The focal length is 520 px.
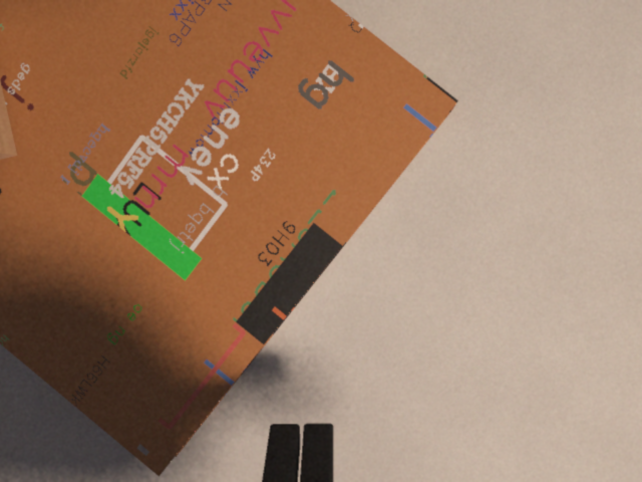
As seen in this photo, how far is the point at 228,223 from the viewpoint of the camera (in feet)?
0.533

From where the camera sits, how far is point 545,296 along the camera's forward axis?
0.164 metres

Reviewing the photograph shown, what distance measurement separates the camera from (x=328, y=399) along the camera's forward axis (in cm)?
17.6

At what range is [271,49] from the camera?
15.7 cm

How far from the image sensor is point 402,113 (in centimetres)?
15.3

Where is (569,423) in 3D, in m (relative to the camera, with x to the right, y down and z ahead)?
(0.081, 0.060, 0.166)

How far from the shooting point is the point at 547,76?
0.523ft

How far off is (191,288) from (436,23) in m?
0.115

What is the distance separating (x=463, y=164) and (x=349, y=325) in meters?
0.065

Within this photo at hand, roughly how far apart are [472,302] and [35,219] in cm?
14.4

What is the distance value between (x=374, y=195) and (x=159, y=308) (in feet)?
0.253

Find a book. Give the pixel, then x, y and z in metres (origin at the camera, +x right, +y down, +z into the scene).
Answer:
(167, 192), at (-0.048, -0.015, 0.165)

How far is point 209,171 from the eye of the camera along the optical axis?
0.162 meters

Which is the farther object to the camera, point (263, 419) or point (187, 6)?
point (263, 419)

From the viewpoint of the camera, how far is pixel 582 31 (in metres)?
0.157

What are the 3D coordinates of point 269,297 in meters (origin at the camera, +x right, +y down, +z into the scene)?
(-0.016, 0.018, 0.162)
